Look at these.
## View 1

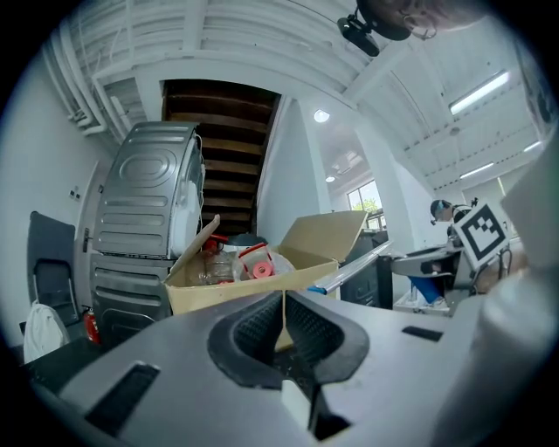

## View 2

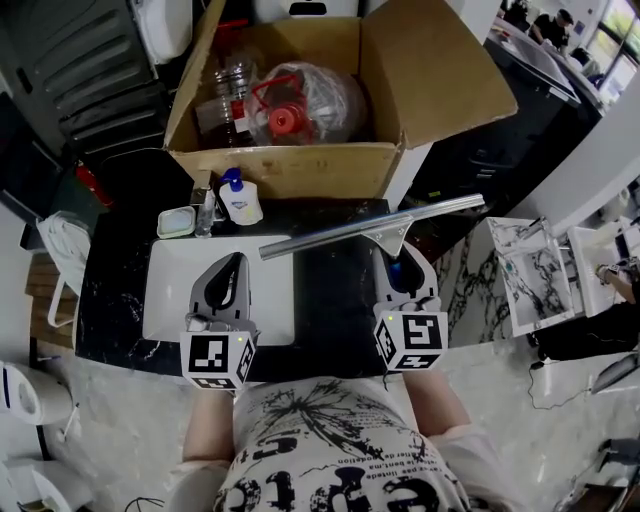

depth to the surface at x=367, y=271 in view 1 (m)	0.950
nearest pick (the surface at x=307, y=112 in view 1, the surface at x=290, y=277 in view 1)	surface at x=290, y=277 in view 1
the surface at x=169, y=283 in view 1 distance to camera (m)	0.282
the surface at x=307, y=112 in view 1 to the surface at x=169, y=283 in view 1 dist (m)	1.535
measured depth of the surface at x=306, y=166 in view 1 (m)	0.930
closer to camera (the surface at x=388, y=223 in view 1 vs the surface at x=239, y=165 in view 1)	surface at x=388, y=223 in view 1
